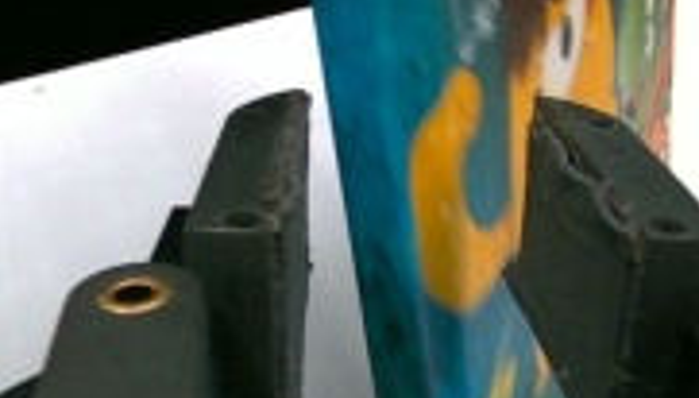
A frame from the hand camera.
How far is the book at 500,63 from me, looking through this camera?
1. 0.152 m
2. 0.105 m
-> 2.
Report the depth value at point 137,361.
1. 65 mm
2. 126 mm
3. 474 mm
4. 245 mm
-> 1.
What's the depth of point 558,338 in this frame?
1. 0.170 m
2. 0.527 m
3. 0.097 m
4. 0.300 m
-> 3.
